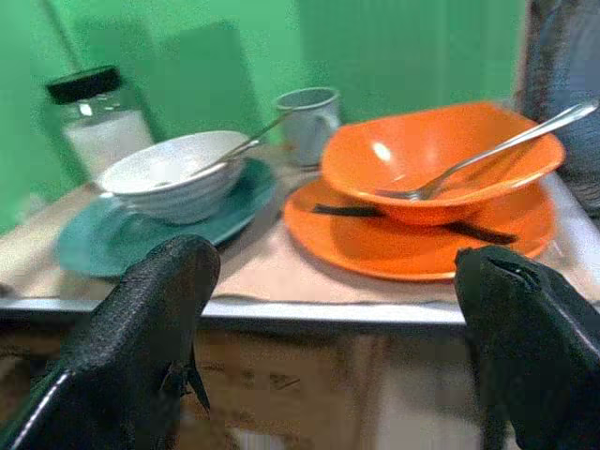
The dark utensil at 472,229 and the spoon at 243,146: which of them is farther from the lens?
the spoon
Depth of the teal plate at 93,247 from the viewer? Report lengths in cm.
37.7 centimeters
Of the spot at pixel 512,222 and the grey-blue cup at 309,123, is the latter farther from the camera? Reply YES or NO.
YES
Would you say the spot at pixel 33,220 is behind the spot at pixel 107,327, depth-wise, from the camera's view? Reply YES or NO.
YES
